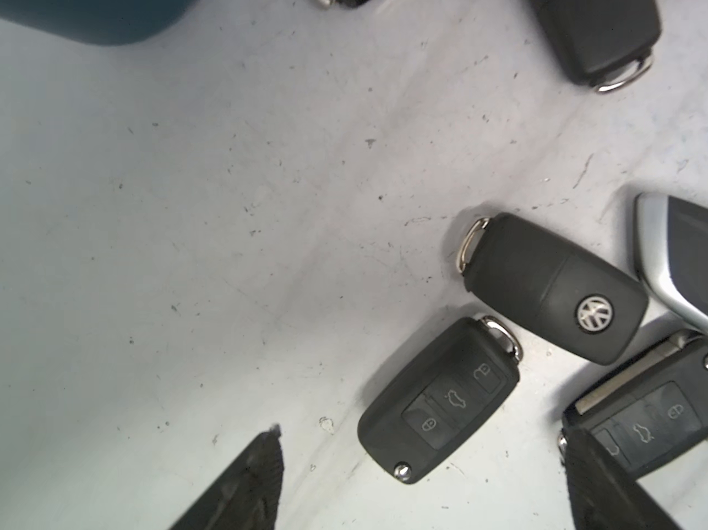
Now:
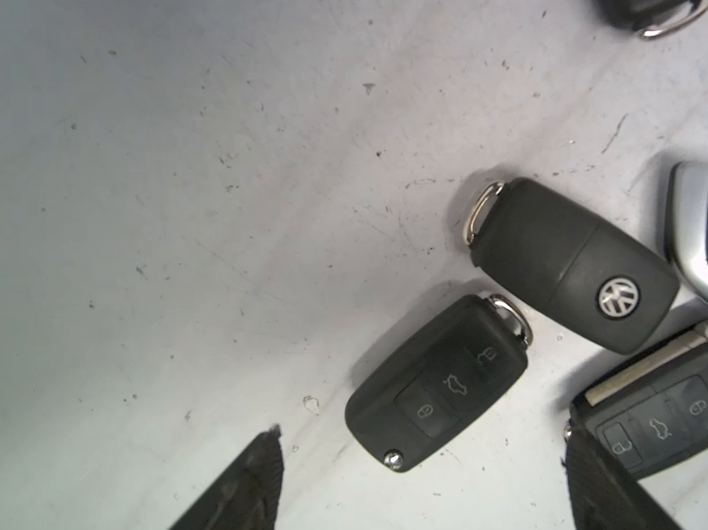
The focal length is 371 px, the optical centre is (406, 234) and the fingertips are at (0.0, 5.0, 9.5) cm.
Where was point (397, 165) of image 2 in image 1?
[397, 206]
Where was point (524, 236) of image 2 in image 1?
[508, 263]
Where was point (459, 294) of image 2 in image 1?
[456, 317]
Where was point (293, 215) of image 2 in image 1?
[308, 253]
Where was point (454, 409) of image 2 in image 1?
[455, 421]
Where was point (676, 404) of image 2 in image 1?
[655, 409]
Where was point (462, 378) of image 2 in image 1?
[461, 392]
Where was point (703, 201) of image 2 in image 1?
[663, 226]
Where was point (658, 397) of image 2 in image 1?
[638, 403]
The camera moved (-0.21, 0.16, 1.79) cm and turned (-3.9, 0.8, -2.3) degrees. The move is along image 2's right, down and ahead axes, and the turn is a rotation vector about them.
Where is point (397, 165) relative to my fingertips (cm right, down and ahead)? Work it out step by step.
In image 1: (397, 206)
Lens distortion: small, but non-square pixels can throw off triangulation
Estimated depth ~ 12.2 cm
Right of the camera ~ -0.3 cm
Down from the camera ~ -2.1 cm
From the fingertips = (right, down, depth) - fingertips = (-0.3, -2.1, 12.2) - (0.0, 5.0, 9.5) = (-0.3, -7.1, 2.7) cm
Between the fingers? no
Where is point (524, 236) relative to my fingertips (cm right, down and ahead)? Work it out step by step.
In image 1: (508, 263)
Lens distortion: small
With the camera's turn undone = (508, 263) rotated by (3.9, -0.8, 2.3) degrees = (501, 242)
Shift in x = 501 - 524 = -23 px
Pixels from centre = 501 - 406 = 95 px
Depth = (focal length * move right - pixels from centre * move ahead) / shift = (371 * (-0.21) - 95 * 1.79) / (-23) = (-77.91 - 170.05) / (-23) = -247.96 / (-23) = 10.8 cm
Right of the camera = (x - centre x) * depth / focal length = (524 - 406) * 10.8 / 371 = 3.4 cm
Down from the camera = (y - centre y) * depth / focal length = (236 - 234) * 10.8 / 371 = 0.1 cm
From the fingertips = (right, down, depth) - fingertips = (3.4, 0.1, 10.8) - (0.0, 5.0, 9.5) = (3.4, -4.9, 1.3) cm
Between the fingers? no
